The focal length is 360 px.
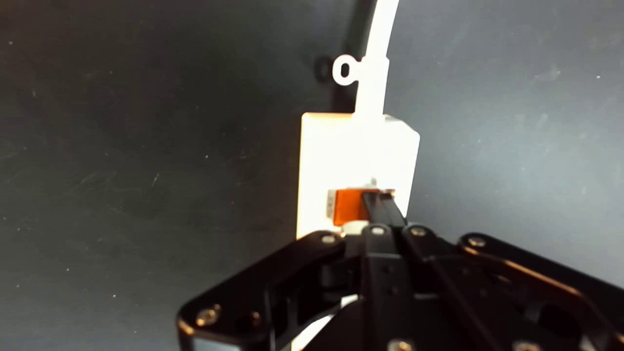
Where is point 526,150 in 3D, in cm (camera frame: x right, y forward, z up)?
(13.0, 21.8, 1.6)

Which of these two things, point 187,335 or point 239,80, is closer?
point 187,335

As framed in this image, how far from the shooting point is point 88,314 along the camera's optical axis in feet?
0.704

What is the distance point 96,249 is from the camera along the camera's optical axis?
19.9 centimetres

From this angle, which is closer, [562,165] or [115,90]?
[115,90]

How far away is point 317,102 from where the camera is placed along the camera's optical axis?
18.7 centimetres

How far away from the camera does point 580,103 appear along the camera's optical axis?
0.694ft

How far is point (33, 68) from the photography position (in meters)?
0.160

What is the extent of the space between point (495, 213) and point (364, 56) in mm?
139

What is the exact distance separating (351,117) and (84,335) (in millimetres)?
208

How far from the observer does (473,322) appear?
0.264 feet

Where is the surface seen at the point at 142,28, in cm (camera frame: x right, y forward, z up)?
(-7.7, 16.1, 6.7)

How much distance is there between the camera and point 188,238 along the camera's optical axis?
0.674 ft

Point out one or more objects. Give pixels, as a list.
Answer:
- white cable (384, 29)

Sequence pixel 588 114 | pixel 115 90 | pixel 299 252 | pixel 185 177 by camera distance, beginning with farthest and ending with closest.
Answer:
pixel 588 114
pixel 185 177
pixel 115 90
pixel 299 252

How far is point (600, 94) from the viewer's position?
21.2 centimetres

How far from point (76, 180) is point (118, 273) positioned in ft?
0.197
